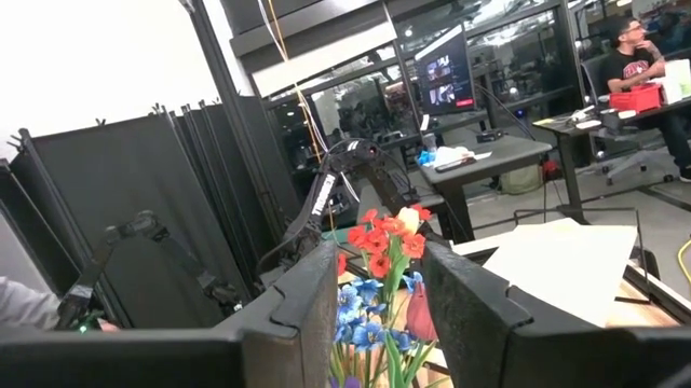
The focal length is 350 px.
1. Which of pixel <309, 116> or pixel <212, 258> is the shorter distance from the camera?
Pixel <212, 258>.
2. What depth does the camera see pixel <158, 152> at?
~2.52 meters.
3. What's the distance from my viewpoint to pixel <546, 86>?
~3.48 meters.
4. Judge whether pixel <580, 63> lies more than 8 meters away from the camera. Yes or no?
No.
